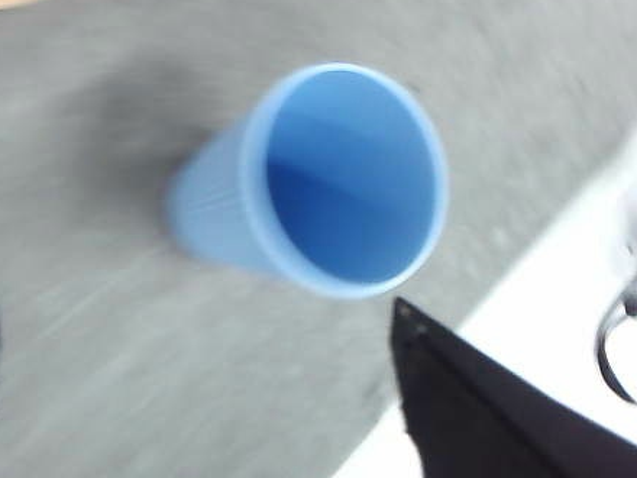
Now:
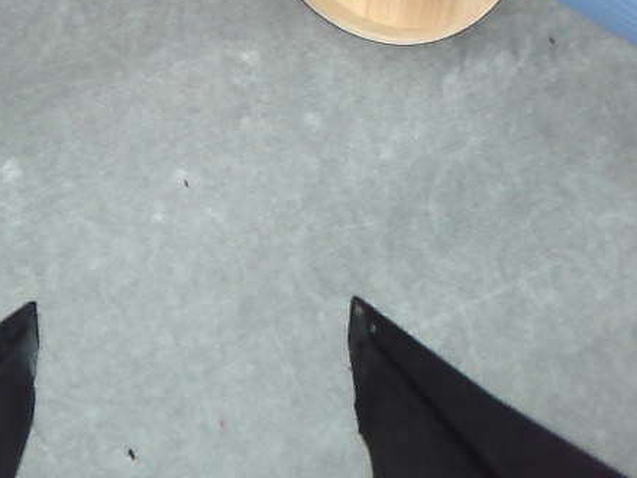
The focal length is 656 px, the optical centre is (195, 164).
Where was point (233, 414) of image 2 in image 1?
out of view
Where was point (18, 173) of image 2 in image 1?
out of view
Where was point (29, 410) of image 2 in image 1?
on the gripper
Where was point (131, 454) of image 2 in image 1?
out of view
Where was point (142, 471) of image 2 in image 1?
out of view
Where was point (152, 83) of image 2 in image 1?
out of view
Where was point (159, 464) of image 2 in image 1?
out of view
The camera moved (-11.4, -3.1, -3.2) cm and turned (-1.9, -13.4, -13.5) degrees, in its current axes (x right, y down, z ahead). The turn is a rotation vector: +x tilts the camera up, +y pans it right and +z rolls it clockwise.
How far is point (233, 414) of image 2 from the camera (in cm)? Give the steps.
Same point in image 1: out of view, so can't triangulate
Depth ≈ 31.5 cm
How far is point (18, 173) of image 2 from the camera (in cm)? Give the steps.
Same point in image 1: out of view, so can't triangulate
Depth ≈ 30.0 cm
